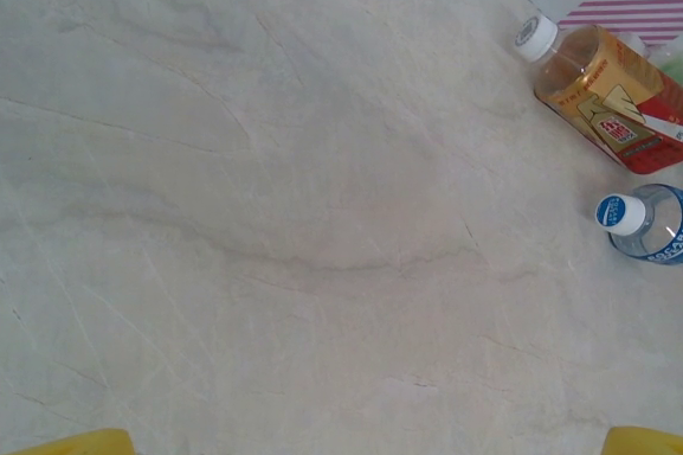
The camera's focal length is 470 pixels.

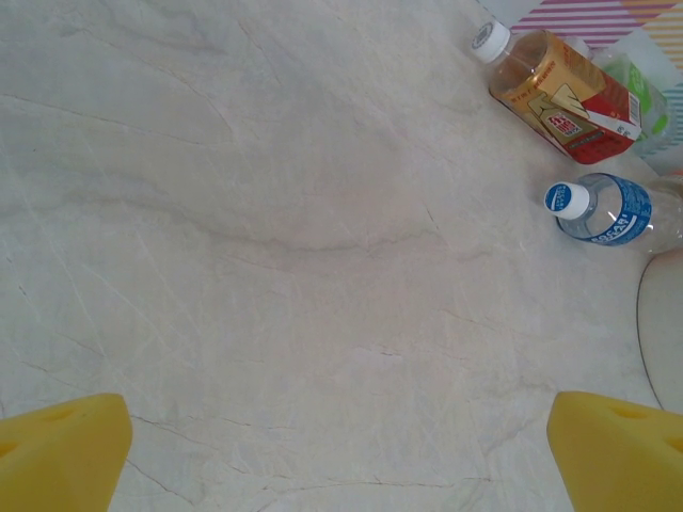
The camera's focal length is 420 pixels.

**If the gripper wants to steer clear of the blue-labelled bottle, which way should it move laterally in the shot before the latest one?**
left

